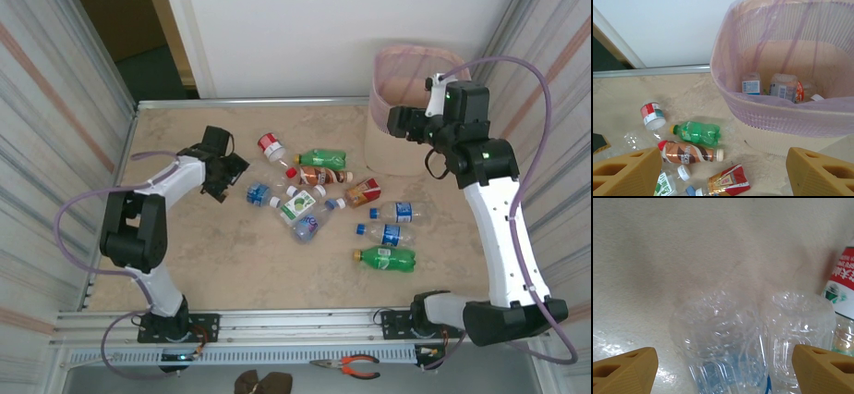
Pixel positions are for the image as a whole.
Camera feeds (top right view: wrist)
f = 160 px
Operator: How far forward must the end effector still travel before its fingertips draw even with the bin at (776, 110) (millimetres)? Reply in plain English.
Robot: In the gripper's forward direction, the gap from the tips to the bin at (776, 110) measures 85 millimetres.
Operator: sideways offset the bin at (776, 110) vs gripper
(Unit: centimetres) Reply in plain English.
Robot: The side-to-side move that centers the gripper on the bin at (776, 110) is 5.8 centimetres right.
